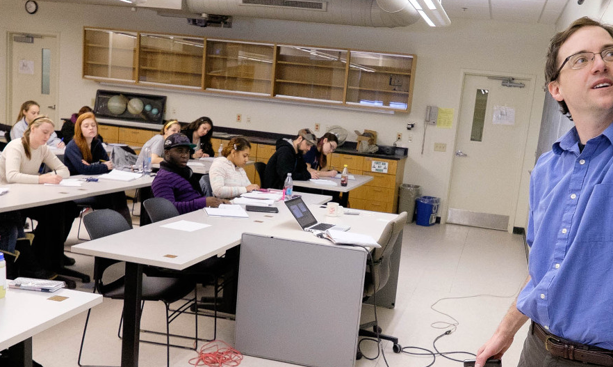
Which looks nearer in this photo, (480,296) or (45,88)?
(480,296)

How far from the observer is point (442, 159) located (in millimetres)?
9344

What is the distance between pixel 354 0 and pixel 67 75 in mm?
5210

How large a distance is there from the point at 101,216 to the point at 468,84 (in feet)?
21.9

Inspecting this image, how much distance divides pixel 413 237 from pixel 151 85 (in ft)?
15.7

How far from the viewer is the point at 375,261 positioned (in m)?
4.00

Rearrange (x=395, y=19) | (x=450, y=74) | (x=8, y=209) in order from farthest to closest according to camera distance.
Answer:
(x=450, y=74) > (x=395, y=19) > (x=8, y=209)

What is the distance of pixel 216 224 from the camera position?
4257 millimetres

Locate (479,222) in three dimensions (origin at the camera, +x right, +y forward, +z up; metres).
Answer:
(2.62, 9.42, -0.59)

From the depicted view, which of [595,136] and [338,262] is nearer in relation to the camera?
[595,136]

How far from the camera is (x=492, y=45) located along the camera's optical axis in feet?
29.5

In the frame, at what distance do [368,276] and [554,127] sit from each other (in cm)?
316

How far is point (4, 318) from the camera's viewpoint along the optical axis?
2262 mm

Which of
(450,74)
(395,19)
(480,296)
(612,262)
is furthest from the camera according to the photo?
(450,74)

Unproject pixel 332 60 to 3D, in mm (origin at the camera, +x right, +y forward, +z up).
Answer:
(396, 9410, 1822)

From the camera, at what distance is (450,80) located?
9.16 meters

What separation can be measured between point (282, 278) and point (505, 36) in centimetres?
648

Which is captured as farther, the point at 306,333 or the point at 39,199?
the point at 39,199

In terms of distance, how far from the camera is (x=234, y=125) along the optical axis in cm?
998

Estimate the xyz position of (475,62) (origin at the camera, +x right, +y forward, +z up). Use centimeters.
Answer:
(246, 908, 175)

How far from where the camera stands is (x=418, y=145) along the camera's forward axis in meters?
9.41

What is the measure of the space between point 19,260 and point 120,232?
170cm

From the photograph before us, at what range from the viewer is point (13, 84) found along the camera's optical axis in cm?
1092
